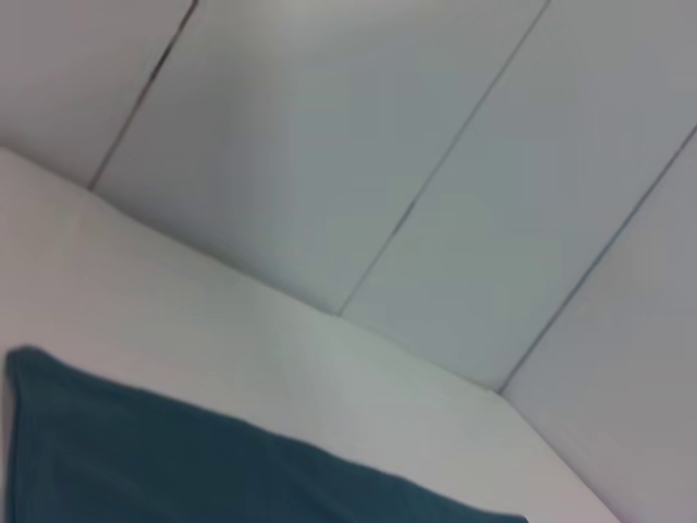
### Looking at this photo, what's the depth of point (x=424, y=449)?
The camera depth at point (x=424, y=449) is 744 millimetres.

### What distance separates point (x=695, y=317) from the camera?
The range from the camera to point (x=695, y=317) is 1009 millimetres.

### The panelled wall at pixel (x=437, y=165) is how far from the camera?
The distance between the lens and the panelled wall at pixel (x=437, y=165) is 975 millimetres.

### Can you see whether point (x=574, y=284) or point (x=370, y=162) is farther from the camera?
Of the two, point (x=574, y=284) and point (x=370, y=162), the farther is point (x=574, y=284).

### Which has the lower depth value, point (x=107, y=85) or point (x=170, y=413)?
Between point (x=107, y=85) and point (x=170, y=413), the one that comes first in depth is point (x=170, y=413).

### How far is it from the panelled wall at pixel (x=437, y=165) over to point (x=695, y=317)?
The panelled wall at pixel (x=437, y=165) and point (x=695, y=317) are 453 millimetres apart.

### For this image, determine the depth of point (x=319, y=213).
The distance between the lens and point (x=319, y=213) is 941 millimetres.

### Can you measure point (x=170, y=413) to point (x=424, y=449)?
Measured in 3D, the distance from point (x=170, y=413) to point (x=424, y=449) is 347 millimetres.

